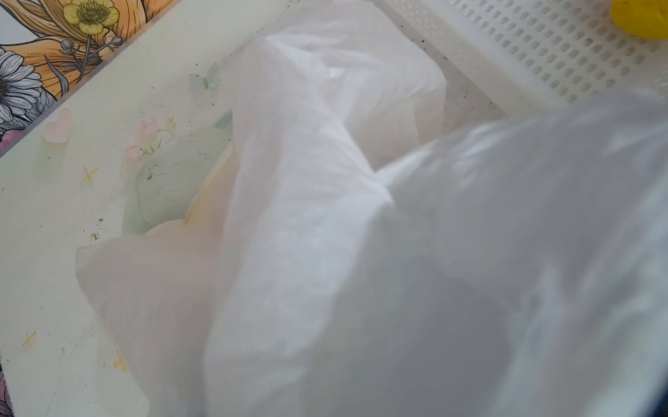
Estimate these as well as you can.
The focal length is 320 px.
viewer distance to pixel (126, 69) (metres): 0.391
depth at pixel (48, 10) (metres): 0.327
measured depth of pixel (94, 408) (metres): 0.335
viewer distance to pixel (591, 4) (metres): 0.332
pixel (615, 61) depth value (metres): 0.328
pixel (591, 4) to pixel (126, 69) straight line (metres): 0.538
